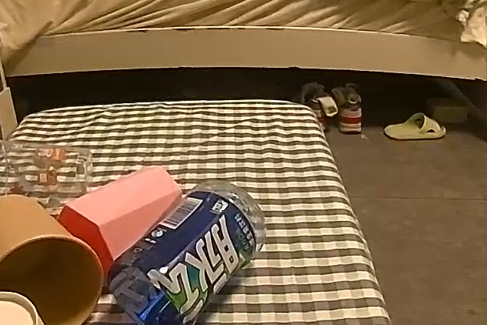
> With respect to the brown cup, is the pink block at pixel (118, 212) on the right or the left as seen in the photo?
right
> Seen from the wrist camera, is moving the pink block at pixel (118, 212) toward the bottle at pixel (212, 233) a move to the right or to the left?
right
> Can you tell me if the bottle is narrow enough for a gripper that opens to 2 inches?
no
> vertically in the picture, does the brown cup go down or up to reach the pink block at pixel (118, 212)?
up
